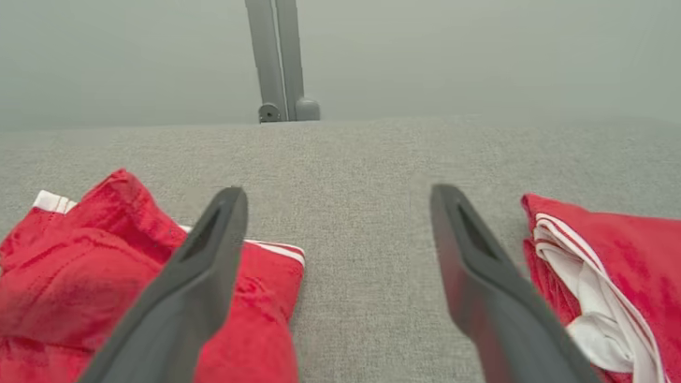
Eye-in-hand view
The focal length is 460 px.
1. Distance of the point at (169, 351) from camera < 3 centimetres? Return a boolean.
false
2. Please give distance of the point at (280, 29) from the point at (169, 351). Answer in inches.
As the crow flies, the point at (280, 29) to the point at (169, 351) is 24.6 inches.
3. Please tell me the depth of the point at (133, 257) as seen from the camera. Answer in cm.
The point at (133, 257) is at a depth of 19.5 centimetres.
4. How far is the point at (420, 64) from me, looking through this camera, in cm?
The point at (420, 64) has a depth from the camera of 68.0 centimetres.
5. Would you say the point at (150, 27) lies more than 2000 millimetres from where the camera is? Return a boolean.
false
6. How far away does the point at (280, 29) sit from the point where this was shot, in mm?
In camera coordinates, the point at (280, 29) has a depth of 639 millimetres.
